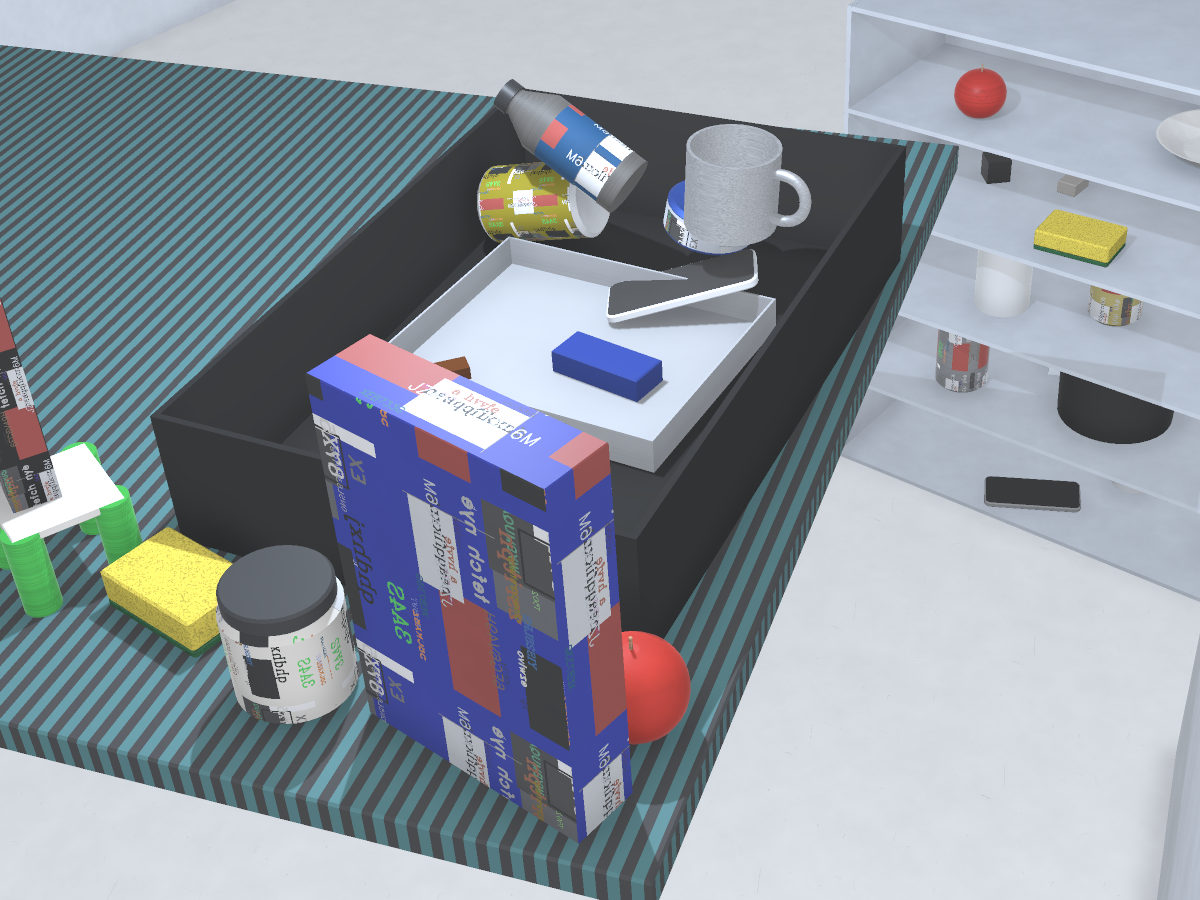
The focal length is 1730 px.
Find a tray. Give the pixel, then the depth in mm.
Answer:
(568, 299), 1614 mm

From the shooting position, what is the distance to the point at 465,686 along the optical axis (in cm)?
109.4

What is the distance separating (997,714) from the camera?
2296mm

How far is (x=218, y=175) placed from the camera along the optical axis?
6.142 ft

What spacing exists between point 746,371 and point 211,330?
57.3cm

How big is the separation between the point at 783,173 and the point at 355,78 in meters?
2.726

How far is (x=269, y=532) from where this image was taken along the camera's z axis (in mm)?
1316

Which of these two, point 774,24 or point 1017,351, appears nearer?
point 1017,351

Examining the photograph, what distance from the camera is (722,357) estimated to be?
4.824 feet

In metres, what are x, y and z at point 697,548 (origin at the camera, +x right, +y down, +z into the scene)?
(0.072, 0.072, 1.272)

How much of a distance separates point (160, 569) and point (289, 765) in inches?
8.22

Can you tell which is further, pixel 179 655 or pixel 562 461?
pixel 179 655

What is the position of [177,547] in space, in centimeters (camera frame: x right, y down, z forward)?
(-31.9, 7.4, 130.7)

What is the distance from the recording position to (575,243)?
1703mm

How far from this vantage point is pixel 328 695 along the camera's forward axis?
1189 millimetres

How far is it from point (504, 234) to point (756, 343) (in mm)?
287

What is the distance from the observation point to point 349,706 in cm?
120.9

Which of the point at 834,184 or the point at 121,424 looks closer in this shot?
the point at 121,424

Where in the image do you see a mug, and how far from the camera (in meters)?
[737, 192], 1.489 meters
